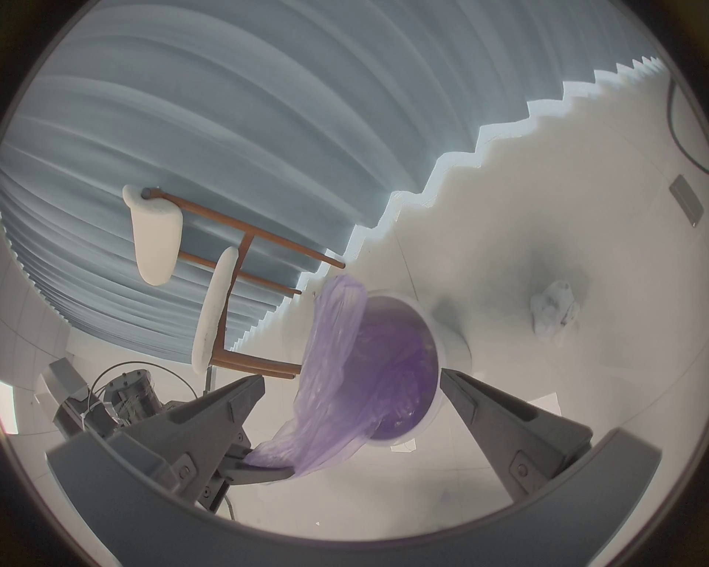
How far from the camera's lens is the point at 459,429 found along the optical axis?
0.318 meters

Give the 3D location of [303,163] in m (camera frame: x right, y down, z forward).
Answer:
(-0.134, -0.326, 0.452)

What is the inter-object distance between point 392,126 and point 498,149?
13.89 inches

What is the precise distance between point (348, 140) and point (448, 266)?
44.7cm

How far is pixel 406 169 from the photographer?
0.490 metres

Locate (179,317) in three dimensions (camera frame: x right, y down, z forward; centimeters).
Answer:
(-125.8, 23.5, 107.5)

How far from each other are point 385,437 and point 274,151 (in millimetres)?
622

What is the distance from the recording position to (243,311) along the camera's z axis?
1.101 m

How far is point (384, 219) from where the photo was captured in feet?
2.322

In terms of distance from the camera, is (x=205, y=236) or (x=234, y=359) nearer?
(x=234, y=359)

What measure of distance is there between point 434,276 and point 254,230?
0.557 metres

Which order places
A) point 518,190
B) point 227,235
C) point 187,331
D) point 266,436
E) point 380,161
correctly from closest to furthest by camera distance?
point 518,190, point 380,161, point 227,235, point 266,436, point 187,331

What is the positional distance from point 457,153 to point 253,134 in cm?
60.8

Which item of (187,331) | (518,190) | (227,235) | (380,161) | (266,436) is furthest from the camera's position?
(187,331)

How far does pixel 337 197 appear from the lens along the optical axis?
0.549m

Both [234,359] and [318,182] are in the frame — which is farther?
[318,182]

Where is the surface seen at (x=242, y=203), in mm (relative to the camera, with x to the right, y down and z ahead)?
(-336, -248, 503)

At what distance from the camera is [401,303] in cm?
26.9

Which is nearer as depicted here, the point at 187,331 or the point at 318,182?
the point at 318,182

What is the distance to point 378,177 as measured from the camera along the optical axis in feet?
1.927

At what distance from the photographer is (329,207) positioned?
666 mm

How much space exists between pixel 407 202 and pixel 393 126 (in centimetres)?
28.6

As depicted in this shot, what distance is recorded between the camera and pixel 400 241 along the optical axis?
62.3cm
